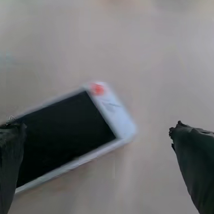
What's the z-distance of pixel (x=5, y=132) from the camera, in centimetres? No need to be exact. About 8 cm
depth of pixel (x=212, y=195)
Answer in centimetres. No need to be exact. About 7 cm
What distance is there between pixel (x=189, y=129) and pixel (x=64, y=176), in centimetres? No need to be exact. About 7 cm
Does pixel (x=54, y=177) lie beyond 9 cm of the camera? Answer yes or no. Yes
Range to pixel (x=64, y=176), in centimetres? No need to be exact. About 13 cm
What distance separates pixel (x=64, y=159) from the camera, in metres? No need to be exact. About 0.13 m
